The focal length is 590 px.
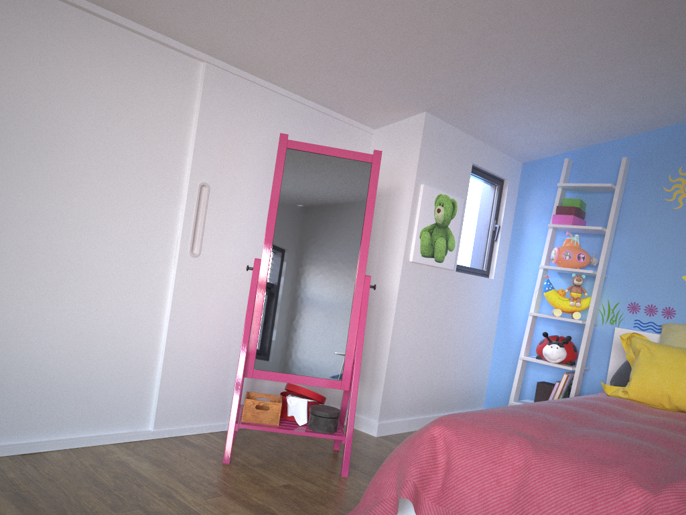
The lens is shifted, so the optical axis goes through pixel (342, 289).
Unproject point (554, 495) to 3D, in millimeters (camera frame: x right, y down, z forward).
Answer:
(614, 595, 1723)

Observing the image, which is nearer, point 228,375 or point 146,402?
point 146,402

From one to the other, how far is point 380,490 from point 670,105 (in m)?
2.72

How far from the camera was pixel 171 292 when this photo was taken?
2714 millimetres

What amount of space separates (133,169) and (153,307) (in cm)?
61

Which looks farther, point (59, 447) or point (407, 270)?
point (407, 270)

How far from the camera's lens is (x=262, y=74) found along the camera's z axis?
112 inches

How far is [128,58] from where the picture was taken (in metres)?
2.44

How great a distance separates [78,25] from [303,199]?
3.72ft

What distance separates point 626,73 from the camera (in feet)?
9.56

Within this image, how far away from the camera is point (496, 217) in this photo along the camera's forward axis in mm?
4102

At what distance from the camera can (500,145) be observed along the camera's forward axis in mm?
3843

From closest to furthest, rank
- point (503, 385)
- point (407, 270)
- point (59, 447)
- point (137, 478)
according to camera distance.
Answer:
point (137, 478), point (59, 447), point (407, 270), point (503, 385)

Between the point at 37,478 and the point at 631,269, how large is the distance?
11.0ft

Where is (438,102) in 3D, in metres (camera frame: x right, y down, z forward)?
(0.52, -1.01, 3.20)

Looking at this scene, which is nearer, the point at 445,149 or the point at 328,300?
the point at 328,300

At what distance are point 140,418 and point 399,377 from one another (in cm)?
146

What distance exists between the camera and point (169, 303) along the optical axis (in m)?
2.72

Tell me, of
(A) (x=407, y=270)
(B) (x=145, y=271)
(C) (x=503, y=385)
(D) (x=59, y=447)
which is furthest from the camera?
(C) (x=503, y=385)

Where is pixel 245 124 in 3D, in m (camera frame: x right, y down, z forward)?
(-0.47, -0.80, 2.88)

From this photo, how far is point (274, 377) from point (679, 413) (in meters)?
1.87

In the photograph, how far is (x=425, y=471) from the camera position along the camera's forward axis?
194 centimetres

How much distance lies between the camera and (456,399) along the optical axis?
13.0 feet
